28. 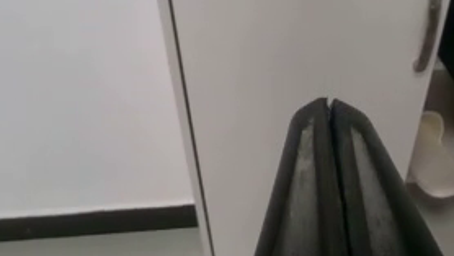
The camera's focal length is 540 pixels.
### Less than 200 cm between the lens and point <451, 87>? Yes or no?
yes

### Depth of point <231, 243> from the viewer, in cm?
78.8

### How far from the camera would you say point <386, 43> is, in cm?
54.4

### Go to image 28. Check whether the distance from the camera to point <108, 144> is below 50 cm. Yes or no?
no

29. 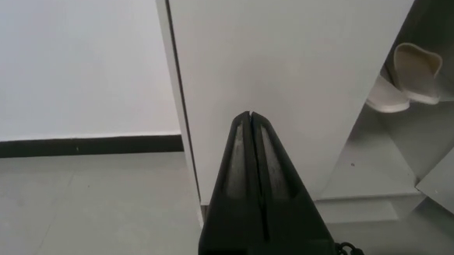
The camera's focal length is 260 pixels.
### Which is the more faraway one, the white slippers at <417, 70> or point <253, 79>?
white slippers at <417, 70>

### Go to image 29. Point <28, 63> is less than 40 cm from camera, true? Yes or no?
no

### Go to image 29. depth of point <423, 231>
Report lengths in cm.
70.4

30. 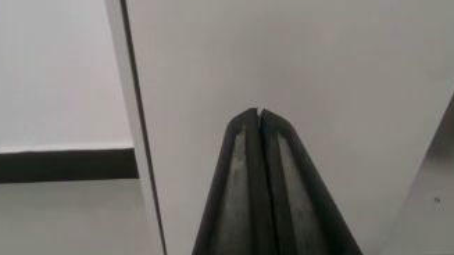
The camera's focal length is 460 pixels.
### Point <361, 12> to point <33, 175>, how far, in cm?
73.0

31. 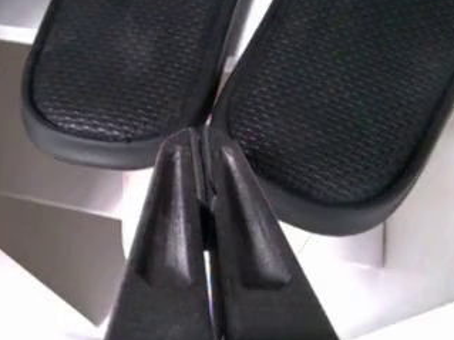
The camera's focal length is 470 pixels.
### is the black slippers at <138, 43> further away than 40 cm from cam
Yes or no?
no

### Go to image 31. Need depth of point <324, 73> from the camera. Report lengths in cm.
19.4

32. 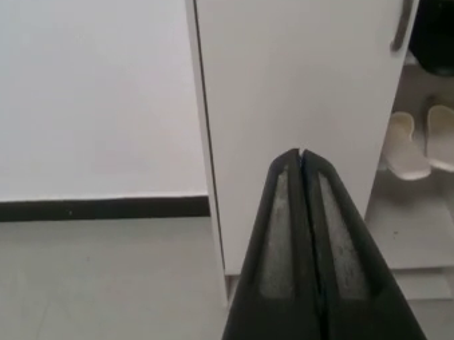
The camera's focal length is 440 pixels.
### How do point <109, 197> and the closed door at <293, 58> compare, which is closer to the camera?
closed door at <293, 58>

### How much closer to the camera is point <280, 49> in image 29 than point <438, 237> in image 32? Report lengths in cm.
67.8

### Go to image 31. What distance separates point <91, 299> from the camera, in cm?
60.5

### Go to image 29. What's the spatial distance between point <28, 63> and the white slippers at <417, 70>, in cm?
91.3

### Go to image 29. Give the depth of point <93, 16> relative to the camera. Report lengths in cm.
57.8

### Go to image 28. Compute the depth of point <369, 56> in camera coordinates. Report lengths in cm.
55.5

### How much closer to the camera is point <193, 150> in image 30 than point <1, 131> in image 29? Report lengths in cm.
38.2

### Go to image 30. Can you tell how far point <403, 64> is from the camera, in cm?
37.0

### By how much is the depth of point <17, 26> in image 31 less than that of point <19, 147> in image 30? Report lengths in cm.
61.5

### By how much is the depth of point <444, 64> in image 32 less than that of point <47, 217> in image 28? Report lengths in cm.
59.2

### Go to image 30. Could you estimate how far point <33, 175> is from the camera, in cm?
86.6

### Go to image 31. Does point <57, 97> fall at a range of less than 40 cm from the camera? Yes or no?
yes

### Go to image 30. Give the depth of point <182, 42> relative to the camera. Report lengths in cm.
33.9

